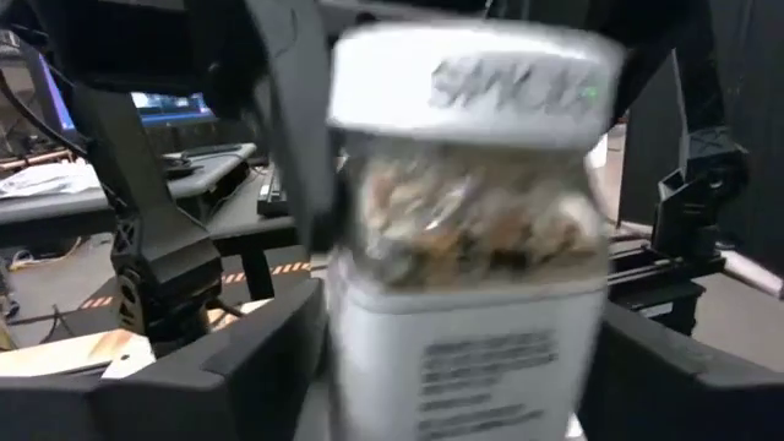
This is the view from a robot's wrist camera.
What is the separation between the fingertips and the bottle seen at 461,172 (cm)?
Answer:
The bottle seen at 461,172 sits 5.4 cm from the gripper's fingertips.
